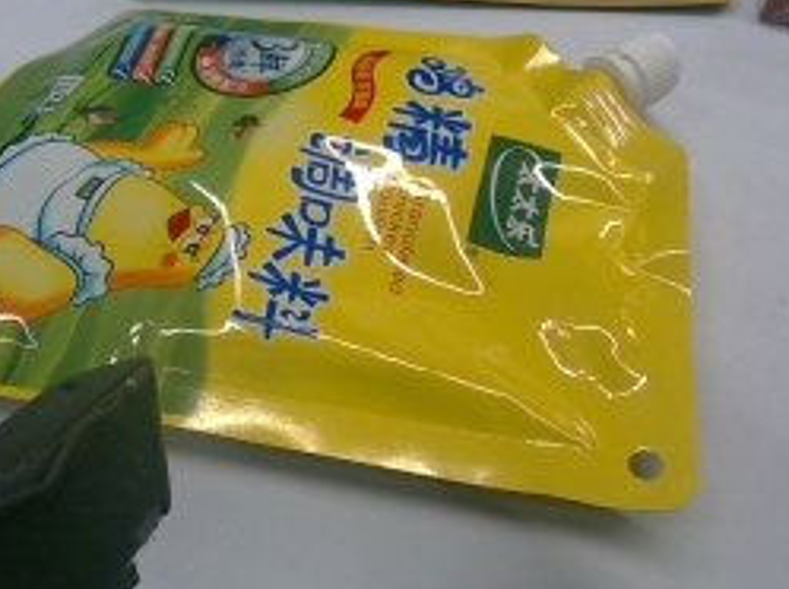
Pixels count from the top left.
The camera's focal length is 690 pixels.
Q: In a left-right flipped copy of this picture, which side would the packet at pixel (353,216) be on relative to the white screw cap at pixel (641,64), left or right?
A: right
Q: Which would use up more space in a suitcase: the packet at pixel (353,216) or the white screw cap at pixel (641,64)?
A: the packet
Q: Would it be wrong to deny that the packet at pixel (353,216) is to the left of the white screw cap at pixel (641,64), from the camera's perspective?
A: yes
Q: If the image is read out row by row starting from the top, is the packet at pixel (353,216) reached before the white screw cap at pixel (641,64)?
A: no
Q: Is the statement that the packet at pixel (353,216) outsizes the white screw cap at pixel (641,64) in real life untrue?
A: no
